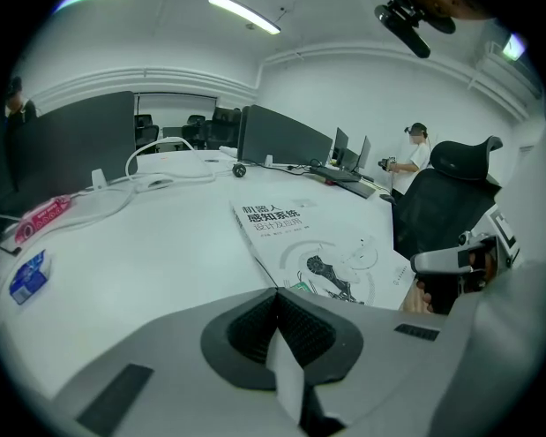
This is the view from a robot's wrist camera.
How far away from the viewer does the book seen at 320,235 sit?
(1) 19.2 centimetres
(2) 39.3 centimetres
1
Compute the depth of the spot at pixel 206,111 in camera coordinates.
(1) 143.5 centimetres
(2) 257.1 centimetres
2
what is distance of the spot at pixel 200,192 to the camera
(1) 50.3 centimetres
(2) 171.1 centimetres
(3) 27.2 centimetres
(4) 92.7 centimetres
3
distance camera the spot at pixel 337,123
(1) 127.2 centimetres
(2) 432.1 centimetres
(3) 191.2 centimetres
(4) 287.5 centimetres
3
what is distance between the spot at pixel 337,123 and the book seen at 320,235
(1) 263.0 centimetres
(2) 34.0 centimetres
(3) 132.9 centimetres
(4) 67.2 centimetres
1
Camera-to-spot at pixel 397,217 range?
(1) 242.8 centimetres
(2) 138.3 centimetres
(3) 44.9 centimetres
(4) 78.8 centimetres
3
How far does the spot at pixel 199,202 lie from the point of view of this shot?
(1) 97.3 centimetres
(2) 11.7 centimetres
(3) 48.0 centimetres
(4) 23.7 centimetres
4
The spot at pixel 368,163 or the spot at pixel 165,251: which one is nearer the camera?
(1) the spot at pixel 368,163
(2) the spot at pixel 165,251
2
